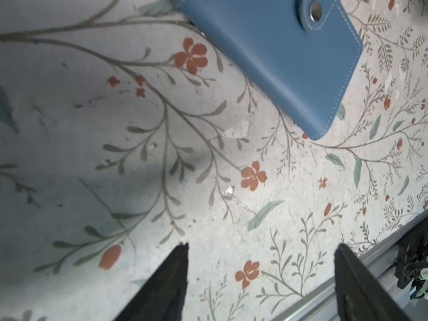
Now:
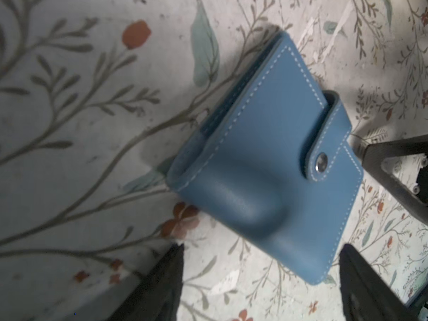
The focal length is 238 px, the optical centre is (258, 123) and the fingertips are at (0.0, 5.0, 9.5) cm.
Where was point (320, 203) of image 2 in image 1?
[317, 55]
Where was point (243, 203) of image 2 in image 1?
[239, 33]
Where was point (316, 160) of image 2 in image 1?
[310, 7]
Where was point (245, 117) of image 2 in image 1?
out of view
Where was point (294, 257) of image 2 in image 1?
[293, 103]
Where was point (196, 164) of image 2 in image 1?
out of view
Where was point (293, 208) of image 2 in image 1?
[289, 52]
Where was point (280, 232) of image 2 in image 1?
[278, 73]
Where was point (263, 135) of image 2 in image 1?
out of view
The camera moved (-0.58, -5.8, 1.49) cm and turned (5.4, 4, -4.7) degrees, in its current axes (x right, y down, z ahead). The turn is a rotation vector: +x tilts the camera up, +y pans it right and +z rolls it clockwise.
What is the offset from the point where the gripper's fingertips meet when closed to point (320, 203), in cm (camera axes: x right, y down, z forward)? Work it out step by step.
Same point in image 1: (317, 55)
Lens distortion: small
With the camera's turn undone = (317, 55) rotated by (-5.4, -4, 4.7) degrees = (303, 84)
Shift in y = 84 - 203 = -119 px
Pixels from centre = 84 - 123 = -39 px
Depth = (focal length * move down - pixels from centre * move ahead) / shift = (238 * (-5.8) - (-39) * 1.49) / (-119) = (-1380.4 - (-58.11)) / (-119) = -1322.29 / (-119) = 11.1 cm
Right of the camera: about 2.9 cm
Down from the camera: about 3.5 cm
From the fingertips = (right, down, depth) - fingertips = (2.9, 3.5, 11.1) - (0.0, 5.0, 9.5) = (2.9, -1.5, 1.6) cm
Is that point where the fingertips would close? no
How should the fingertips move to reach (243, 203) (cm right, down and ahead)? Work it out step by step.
Same point in image 1: (239, 33)
Lens distortion: small
With the camera's turn undone = (239, 33) rotated by (-5.4, -4, 4.7) degrees = (229, 55)
Shift in y = 55 - 203 = -148 px
Pixels from centre = 55 - 123 = -68 px
Depth = (focal length * move down - pixels from centre * move ahead) / shift = (238 * (-5.8) - (-68) * 1.49) / (-148) = (-1380.4 - (-101.32)) / (-148) = -1279.08 / (-148) = 8.6 cm
Right of the camera = (x - centre x) * depth / focal length = (243 - 258) * 8.6 / 238 = -0.5 cm
Down from the camera = (y - centre y) * depth / focal length = (203 - 123) * 8.6 / 238 = 2.9 cm
From the fingertips = (right, down, depth) - fingertips = (-0.5, 2.9, 8.6) - (0.0, 5.0, 9.5) = (-0.5, -2.1, -0.9) cm
Is that point where the fingertips would close? no
